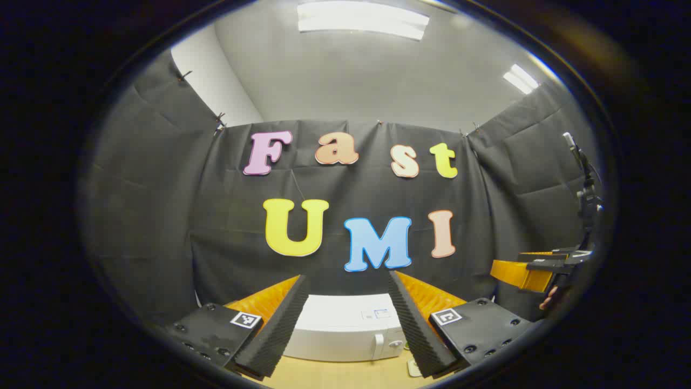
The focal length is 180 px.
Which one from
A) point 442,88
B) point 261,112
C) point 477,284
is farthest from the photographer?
point 261,112

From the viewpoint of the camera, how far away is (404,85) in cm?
177.8

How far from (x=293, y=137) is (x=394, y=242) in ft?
3.11

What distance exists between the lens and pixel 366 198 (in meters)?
0.92

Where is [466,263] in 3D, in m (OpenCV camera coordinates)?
(0.750, 0.459, 0.802)

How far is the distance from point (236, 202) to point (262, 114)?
2.37 metres

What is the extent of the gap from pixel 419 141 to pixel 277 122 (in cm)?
104.6

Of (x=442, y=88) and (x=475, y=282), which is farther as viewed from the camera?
(x=442, y=88)

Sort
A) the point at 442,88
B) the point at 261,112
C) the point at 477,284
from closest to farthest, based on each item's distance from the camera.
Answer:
the point at 477,284 < the point at 442,88 < the point at 261,112

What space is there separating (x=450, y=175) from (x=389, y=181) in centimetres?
48.1

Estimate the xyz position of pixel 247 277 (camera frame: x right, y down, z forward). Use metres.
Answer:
(-0.503, 0.466, 0.701)

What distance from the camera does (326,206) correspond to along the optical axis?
2.897 ft

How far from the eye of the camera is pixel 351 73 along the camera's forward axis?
1.71m

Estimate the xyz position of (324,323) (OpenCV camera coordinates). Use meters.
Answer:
(-0.063, 0.442, 0.397)

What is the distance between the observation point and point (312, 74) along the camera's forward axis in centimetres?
172.7

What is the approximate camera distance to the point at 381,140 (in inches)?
42.85

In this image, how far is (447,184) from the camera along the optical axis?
1.00 m

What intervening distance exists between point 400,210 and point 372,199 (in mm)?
177

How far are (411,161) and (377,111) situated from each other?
1717 mm

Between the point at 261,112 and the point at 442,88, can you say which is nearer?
the point at 442,88

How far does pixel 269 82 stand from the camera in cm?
179.9

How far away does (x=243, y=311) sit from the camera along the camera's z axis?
0.230 feet

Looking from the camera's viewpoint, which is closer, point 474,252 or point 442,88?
point 474,252
